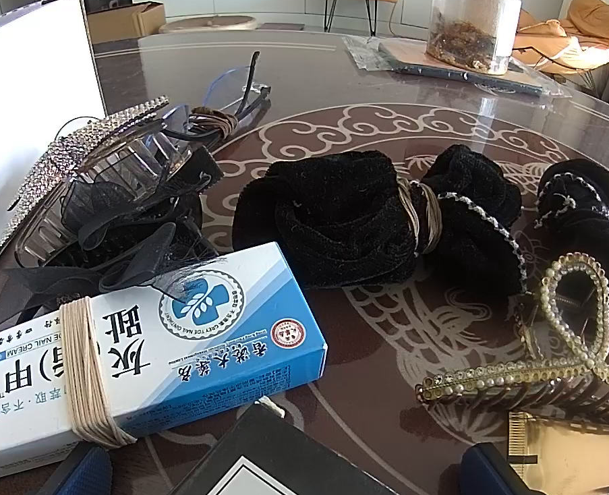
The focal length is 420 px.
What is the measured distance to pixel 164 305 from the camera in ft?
0.337

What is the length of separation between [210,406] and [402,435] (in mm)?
58

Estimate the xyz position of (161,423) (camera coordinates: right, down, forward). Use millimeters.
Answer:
(-36, 43, 93)

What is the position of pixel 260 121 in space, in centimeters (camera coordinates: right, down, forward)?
(-2.8, -8.6, 27.2)

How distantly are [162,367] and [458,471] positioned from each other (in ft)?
0.287

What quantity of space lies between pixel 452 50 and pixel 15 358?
429mm

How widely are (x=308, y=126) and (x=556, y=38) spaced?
1651 millimetres

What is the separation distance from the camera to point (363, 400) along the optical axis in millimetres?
122

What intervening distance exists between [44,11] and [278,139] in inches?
6.21

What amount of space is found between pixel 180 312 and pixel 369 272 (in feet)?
0.224

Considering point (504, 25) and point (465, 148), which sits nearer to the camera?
point (465, 148)

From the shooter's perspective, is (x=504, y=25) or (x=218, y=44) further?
(x=218, y=44)

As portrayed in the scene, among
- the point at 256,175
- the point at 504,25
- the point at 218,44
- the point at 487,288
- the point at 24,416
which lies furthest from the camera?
the point at 218,44

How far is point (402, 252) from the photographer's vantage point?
0.483 ft

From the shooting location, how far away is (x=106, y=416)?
8.1 cm

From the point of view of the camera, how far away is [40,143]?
0.573ft

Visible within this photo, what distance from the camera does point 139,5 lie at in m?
2.227

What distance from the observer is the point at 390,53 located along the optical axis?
0.385 metres

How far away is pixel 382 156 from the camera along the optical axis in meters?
0.174

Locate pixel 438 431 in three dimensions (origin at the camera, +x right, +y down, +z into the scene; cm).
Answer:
(4.2, 5.5, 11.3)

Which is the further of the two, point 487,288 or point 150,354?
point 487,288

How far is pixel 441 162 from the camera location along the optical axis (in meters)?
0.170

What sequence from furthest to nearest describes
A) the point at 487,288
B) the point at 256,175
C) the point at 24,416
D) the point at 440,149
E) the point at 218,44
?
the point at 218,44 → the point at 440,149 → the point at 256,175 → the point at 487,288 → the point at 24,416
